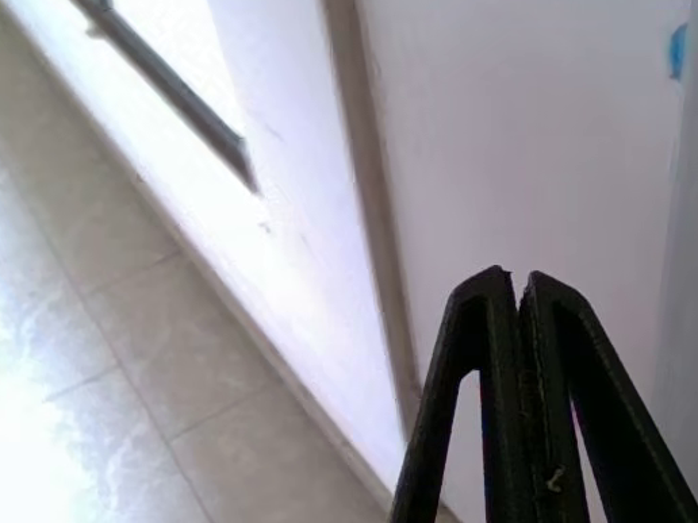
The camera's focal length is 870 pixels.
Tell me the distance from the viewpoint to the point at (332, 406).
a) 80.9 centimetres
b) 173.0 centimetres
b) 173.0 centimetres
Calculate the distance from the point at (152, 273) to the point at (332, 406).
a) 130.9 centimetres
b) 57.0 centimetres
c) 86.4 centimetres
c) 86.4 centimetres
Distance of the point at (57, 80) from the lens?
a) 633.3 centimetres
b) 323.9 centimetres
b) 323.9 centimetres
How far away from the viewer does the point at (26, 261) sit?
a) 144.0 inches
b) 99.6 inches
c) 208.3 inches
b) 99.6 inches
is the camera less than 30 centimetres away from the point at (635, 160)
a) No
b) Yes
a) No
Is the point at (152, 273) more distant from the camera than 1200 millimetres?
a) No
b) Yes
b) Yes
